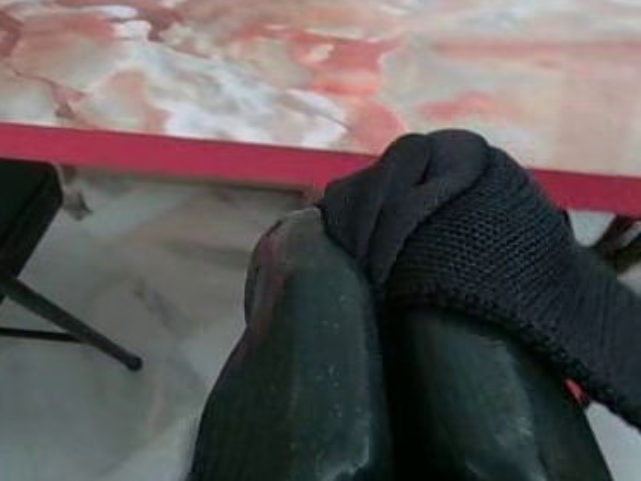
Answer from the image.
point x=248, y=21 depth estimate: 15.4 in
d(point x=185, y=49, point x=93, y=145): 3.3 in
point x=383, y=71 depth value: 13.3 in
proximity winner point x=476, y=118 vs point x=231, y=11: point x=476, y=118
